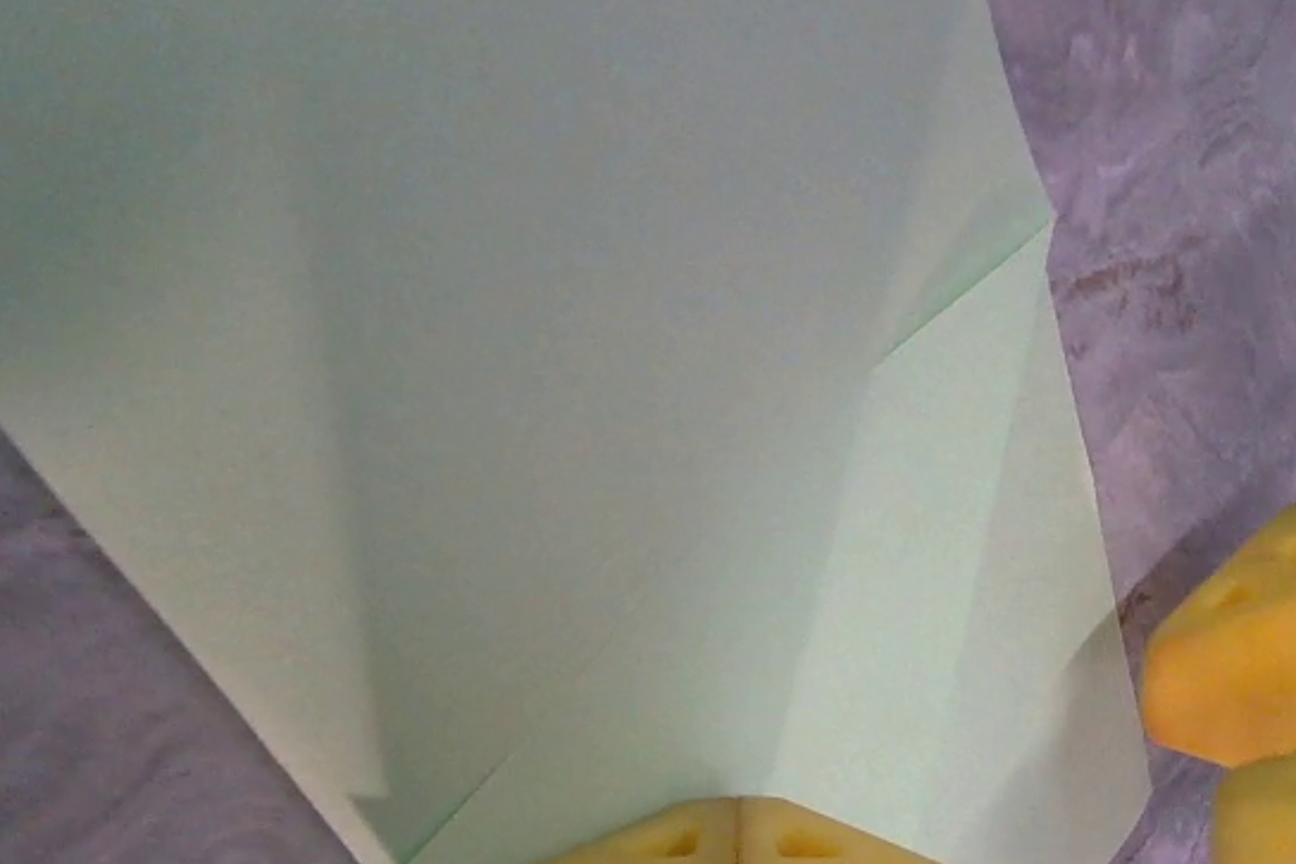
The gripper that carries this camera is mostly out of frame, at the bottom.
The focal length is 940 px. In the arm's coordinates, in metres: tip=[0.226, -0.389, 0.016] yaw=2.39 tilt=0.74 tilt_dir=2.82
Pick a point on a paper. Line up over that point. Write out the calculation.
Paper: pixel (541, 358)
Where the gripper would land: (718, 845)
Offset right in the image ≈ -0.019 m
Offset up in the image ≈ 0.049 m
Image right, in the arm's axes = (cos(yaw), sin(yaw)) = (cos(2.39), sin(2.39)) = (-0.731, 0.683)
Image up, in the arm's axes = (-sin(yaw), cos(yaw)) = (-0.683, -0.731)
Move = offset right × image right + offset up × image up = -0.019 × (-0.731, 0.683) + 0.049 × (-0.683, -0.731) = (-0.020, -0.049) m
Target = tip + move = (0.226, -0.389) + (-0.020, -0.049) = (0.206, -0.438) m
Length of the move = √((-0.020)² + (-0.049)²) = 0.053 m
Lined up before the move (within 0.02 m)? 0.053 ≥ 0.02, so no
